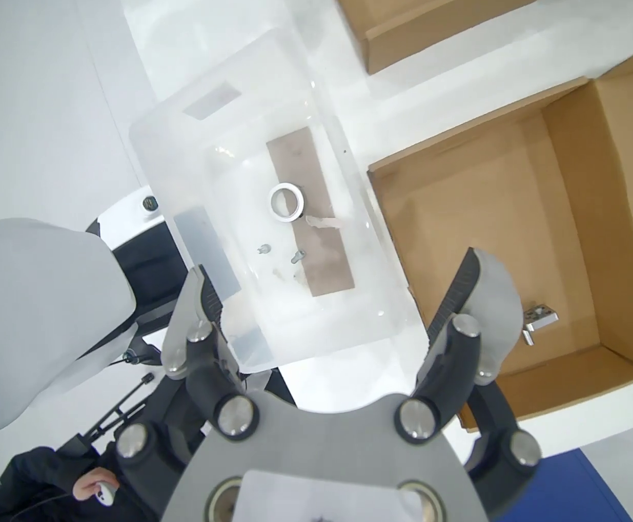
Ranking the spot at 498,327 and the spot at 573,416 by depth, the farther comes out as the spot at 573,416.
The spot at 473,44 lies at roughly 24.1 centimeters from the camera.
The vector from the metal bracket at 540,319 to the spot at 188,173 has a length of 46.7 centimeters.
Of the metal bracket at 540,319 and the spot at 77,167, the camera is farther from the spot at 77,167.
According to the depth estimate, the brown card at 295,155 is 30.9 centimeters from the camera.
